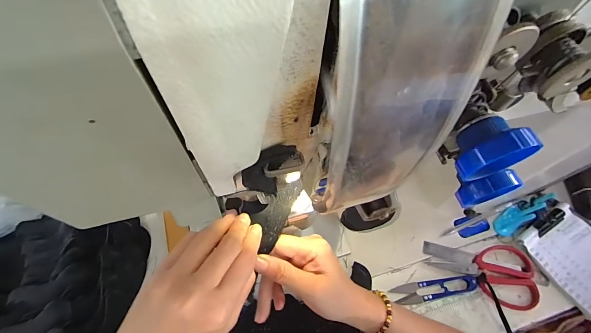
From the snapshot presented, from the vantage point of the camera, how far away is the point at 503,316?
0.402 meters

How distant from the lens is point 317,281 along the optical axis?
260 millimetres

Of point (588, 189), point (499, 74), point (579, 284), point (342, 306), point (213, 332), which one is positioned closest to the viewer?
point (499, 74)

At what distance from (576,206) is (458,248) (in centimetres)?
22.6

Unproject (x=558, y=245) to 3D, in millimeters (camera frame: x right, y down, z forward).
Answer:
(395, 119, 457)

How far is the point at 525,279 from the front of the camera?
1.400 feet

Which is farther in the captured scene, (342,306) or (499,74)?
(342,306)

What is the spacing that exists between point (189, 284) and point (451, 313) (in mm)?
374

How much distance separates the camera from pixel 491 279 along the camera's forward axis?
0.432 meters

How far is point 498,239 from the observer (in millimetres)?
473

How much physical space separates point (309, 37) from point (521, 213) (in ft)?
1.766

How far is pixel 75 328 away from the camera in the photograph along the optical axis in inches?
14.34

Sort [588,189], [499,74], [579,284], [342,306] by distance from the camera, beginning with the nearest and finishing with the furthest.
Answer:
[499,74] < [342,306] < [579,284] < [588,189]

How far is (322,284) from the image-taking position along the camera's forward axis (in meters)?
0.261

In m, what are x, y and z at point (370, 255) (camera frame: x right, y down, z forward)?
(0.109, 0.129, 0.441)

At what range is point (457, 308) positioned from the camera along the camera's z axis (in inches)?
16.24

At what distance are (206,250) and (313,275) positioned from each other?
9.8cm

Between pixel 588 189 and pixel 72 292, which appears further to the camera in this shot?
pixel 588 189

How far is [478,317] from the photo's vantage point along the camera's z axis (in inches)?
16.03

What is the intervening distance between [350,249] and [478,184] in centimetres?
34.8

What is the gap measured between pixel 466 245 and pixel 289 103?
1.521 ft

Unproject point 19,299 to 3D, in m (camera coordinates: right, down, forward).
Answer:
(-0.342, 0.165, 0.378)
